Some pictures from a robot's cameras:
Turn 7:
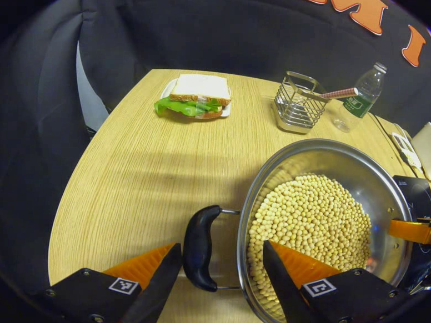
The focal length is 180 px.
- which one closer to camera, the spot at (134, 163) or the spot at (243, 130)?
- In this photo, of the spot at (134, 163) and the spot at (243, 130), the one closer to the camera is the spot at (134, 163).
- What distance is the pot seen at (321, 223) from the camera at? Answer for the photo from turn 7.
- The distance between the camera and the pot seen at (321, 223) comes out to 186 millimeters.
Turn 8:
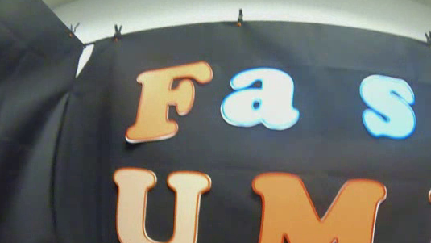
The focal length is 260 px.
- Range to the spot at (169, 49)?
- The camera depth at the spot at (169, 49) is 855 millimeters.
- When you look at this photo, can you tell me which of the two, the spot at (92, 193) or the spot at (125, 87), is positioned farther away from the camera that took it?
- When the spot at (92, 193) and the spot at (125, 87) are compared by camera distance, the farther is the spot at (125, 87).
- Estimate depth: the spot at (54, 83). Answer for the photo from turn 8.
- The depth of the spot at (54, 83) is 811 millimeters.
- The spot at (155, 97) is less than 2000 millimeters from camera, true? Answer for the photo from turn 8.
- yep
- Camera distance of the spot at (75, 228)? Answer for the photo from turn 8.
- Seen from the camera, the spot at (75, 228) lies at a depth of 627 millimeters.
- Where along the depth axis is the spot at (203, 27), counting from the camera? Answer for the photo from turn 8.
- The distance between the lens and the spot at (203, 27) is 862 millimeters.
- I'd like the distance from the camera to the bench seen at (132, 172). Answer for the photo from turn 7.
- The camera depth at the bench seen at (132, 172) is 217 millimeters.
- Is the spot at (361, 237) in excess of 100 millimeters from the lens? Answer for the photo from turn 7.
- yep
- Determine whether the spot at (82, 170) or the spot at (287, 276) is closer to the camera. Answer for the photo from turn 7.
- Weighing the spot at (82, 170) against the spot at (287, 276) for camera distance, the nearer is the spot at (287, 276).
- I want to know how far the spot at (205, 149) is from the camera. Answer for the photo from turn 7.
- Looking through the camera, the spot at (205, 149) is about 256 millimeters away.
